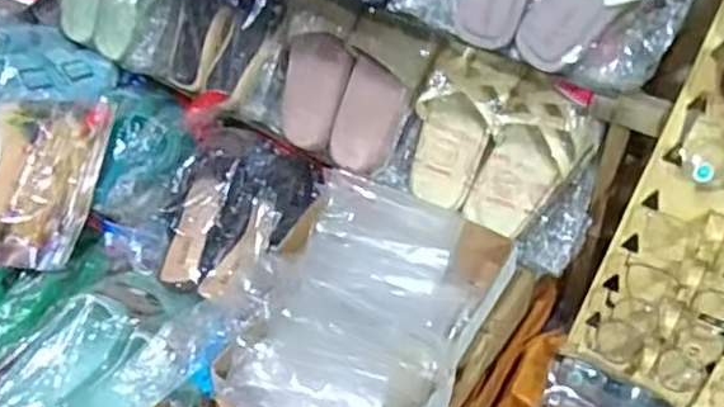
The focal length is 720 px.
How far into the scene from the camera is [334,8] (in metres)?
0.855

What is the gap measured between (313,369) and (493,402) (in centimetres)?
28.4

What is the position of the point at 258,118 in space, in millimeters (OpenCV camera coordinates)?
(-137, -113, 957)

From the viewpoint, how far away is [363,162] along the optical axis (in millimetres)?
902

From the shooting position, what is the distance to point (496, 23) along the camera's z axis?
2.238 ft

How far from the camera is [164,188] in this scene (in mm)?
906

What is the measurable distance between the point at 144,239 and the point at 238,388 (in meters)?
0.290

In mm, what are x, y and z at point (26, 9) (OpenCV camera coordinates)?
(-498, -287, 1076)

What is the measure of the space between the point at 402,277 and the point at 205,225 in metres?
0.282

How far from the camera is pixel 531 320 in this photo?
882 millimetres

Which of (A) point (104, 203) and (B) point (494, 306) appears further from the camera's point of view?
(A) point (104, 203)

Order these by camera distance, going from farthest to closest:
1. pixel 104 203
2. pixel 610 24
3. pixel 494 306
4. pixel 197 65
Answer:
pixel 197 65
pixel 104 203
pixel 494 306
pixel 610 24

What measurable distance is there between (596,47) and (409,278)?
0.282 meters

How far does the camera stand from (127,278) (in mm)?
854

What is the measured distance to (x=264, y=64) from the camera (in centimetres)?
94.4

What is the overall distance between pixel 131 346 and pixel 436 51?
1.556 ft

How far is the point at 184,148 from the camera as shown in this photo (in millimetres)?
975

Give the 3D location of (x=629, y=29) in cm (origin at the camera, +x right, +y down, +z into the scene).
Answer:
(23.2, -15.0, 62.3)

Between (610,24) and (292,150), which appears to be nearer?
(610,24)

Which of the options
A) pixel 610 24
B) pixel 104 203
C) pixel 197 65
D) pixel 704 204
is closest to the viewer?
pixel 610 24

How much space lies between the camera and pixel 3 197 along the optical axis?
0.896m

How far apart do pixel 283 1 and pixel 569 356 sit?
55.6 cm

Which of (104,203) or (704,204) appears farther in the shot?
(104,203)
